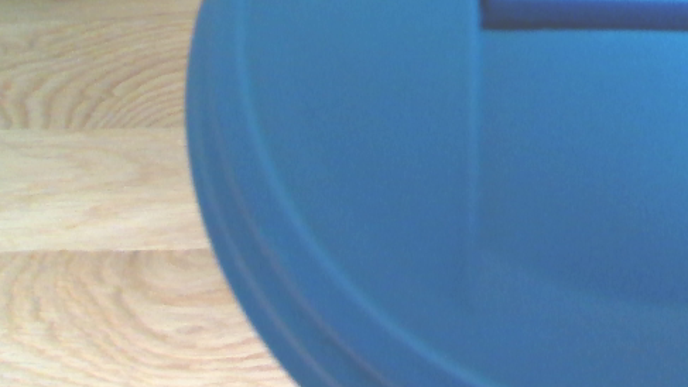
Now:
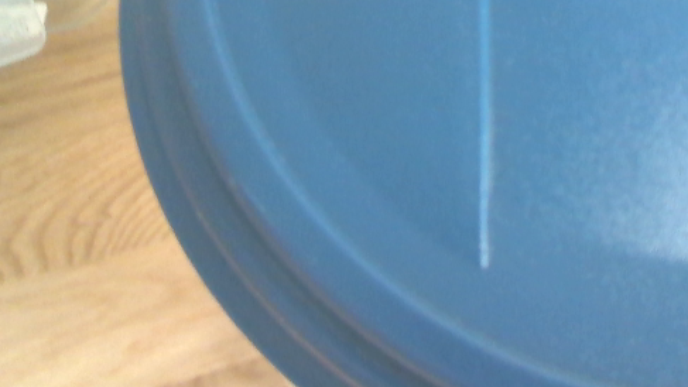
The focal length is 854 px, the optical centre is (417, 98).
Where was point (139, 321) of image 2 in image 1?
[105, 190]
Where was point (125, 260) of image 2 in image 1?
[111, 136]
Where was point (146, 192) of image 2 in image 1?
[148, 83]
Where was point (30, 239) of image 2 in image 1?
[42, 98]
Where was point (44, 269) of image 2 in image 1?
[45, 126]
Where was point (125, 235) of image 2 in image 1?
[119, 114]
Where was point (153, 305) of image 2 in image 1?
[121, 180]
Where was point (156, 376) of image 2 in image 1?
[103, 241]
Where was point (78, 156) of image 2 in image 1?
[104, 38]
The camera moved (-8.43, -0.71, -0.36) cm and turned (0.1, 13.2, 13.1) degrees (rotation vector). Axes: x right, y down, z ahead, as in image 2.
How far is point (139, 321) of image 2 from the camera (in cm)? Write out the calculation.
Same point in image 1: (105, 190)
Lens distortion: small
With the camera's turn undone = (105, 190) rotated by (-0.1, -13.2, -13.1) degrees = (-107, 303)
Parallax in x = -107 - 139 = -246 px
Pixels from centre = -107 - 417 = -524 px
Depth = (focal length * move right - pixels from centre * move ahead) / parallax = (854 * (-8.43) - (-524) * (-0.36)) / (-246) = (-7199.22 - 188.64) / (-246) = -7387.86 / (-246) = 30.0 cm
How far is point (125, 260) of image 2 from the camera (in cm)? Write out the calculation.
Same point in image 1: (111, 136)
Lens distortion: small
With the camera's turn undone = (111, 136) rotated by (-0.1, -13.2, -13.1) degrees = (-114, 243)
Parallax in x = -114 - 125 = -239 px
Pixels from centre = -114 - 417 = -531 px
Depth = (focal length * move right - pixels from centre * move ahead) / parallax = (854 * (-8.43) - (-531) * (-0.36)) / (-239) = (-7199.22 - 191.16) / (-239) = -7390.38 / (-239) = 30.9 cm
